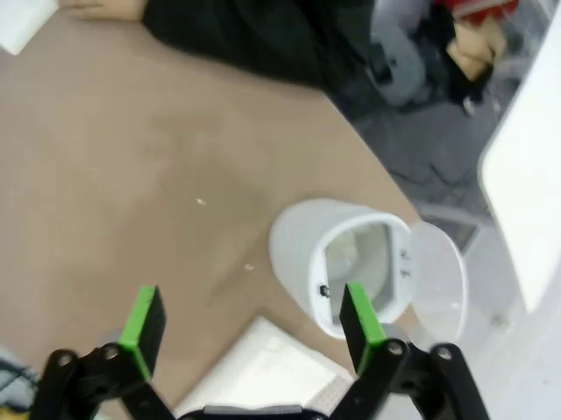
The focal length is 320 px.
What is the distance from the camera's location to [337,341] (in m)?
0.48

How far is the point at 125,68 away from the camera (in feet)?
1.04

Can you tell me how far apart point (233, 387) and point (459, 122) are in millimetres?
1889

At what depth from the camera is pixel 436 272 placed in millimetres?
272

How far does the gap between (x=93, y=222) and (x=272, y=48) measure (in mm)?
293

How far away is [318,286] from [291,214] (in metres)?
0.12

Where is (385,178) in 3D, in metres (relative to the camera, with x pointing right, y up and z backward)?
(0.157, 0.058, -0.463)

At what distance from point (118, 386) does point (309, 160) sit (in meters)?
0.37

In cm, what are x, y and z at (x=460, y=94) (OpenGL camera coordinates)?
(70.7, 48.4, -105.4)

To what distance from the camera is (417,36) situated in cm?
111.2

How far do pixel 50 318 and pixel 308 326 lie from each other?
376 mm

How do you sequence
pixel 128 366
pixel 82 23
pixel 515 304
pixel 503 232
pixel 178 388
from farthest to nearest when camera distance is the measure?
pixel 515 304
pixel 503 232
pixel 178 388
pixel 82 23
pixel 128 366

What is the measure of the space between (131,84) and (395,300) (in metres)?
0.40

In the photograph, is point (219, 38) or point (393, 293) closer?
point (219, 38)

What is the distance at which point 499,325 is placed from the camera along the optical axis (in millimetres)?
1239

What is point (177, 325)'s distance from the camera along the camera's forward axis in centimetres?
39.5

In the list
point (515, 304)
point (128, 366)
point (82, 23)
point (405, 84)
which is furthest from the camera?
point (515, 304)

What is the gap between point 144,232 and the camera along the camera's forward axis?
0.36 metres

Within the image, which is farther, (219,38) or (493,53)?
(493,53)

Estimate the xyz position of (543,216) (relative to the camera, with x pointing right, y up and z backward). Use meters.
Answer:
(0.734, 0.003, -0.674)

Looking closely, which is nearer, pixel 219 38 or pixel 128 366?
pixel 128 366

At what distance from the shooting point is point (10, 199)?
0.29 meters

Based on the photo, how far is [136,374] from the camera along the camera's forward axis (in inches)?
3.16
